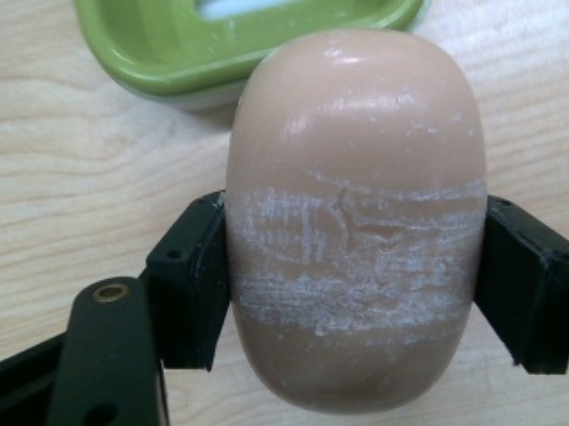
pixel of the beige soap bar: [356, 213]
3D distance between pixel [488, 336] and pixel [560, 139]: 7cm
